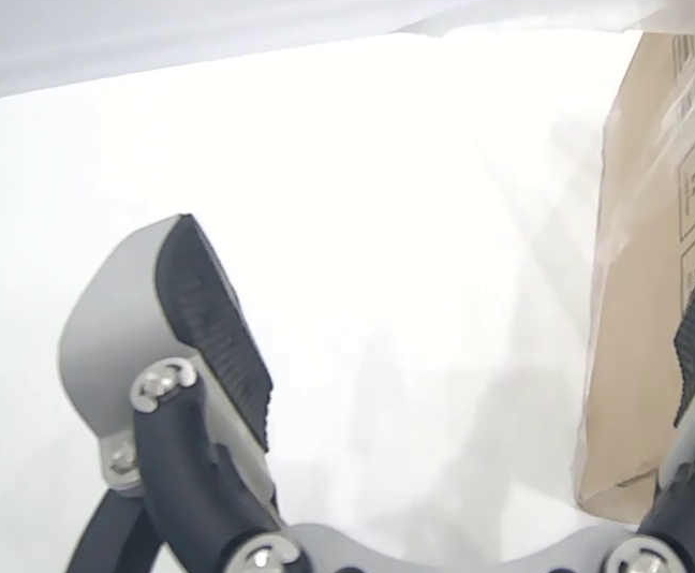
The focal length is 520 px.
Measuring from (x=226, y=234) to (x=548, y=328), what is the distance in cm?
17.3

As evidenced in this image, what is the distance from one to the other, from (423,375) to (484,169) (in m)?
0.130

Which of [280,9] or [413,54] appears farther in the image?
[280,9]

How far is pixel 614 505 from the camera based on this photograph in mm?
182

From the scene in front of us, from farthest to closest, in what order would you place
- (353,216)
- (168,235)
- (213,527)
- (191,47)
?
(191,47) > (353,216) > (168,235) > (213,527)

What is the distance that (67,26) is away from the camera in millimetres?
1373

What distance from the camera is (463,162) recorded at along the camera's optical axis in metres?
0.295

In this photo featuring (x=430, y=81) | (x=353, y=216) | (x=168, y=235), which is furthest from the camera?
(x=430, y=81)

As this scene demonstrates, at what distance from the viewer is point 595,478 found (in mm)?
184

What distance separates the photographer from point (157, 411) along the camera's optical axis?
0.276ft

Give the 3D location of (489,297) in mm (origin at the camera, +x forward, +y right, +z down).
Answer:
(254, 71, 6)

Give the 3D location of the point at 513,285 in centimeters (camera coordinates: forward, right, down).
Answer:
(25.6, 8.5, 0.0)

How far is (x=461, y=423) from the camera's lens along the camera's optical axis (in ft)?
0.749

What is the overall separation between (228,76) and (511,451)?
283 millimetres

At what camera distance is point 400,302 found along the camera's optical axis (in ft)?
0.845

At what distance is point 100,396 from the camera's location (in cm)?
9.3

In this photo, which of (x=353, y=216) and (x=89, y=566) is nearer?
(x=89, y=566)

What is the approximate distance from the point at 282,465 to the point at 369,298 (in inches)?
3.28

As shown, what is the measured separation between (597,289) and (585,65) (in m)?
0.191

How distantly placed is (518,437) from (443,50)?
262 millimetres

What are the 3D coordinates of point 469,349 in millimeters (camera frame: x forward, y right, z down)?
(243, 58, 30)

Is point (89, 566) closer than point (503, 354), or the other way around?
point (89, 566)

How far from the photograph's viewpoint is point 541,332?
0.243m
